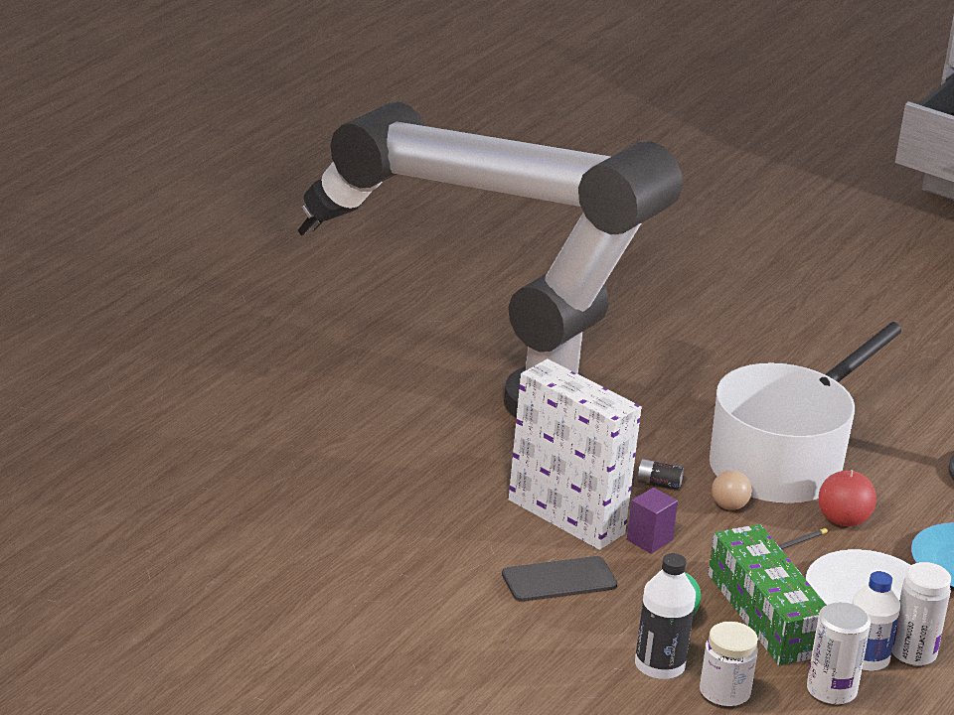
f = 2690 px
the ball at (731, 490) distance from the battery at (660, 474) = 0.11m
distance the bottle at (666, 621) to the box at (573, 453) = 0.34m
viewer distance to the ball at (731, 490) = 3.81m
